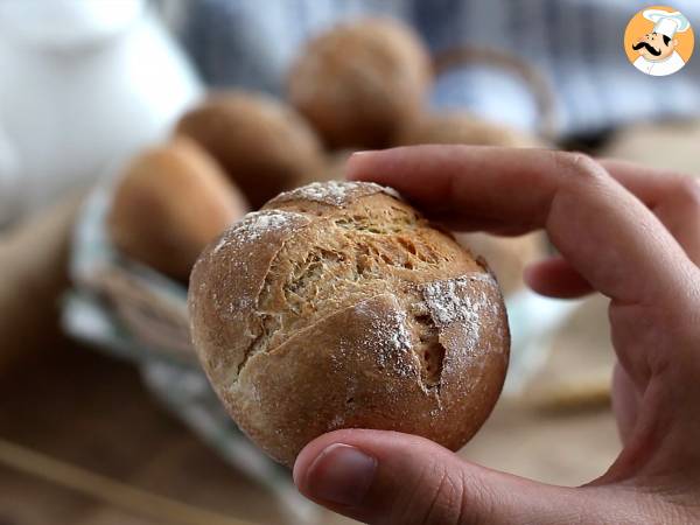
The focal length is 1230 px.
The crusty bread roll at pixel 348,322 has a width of 7 cm.
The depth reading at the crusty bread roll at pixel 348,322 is 26 cm.
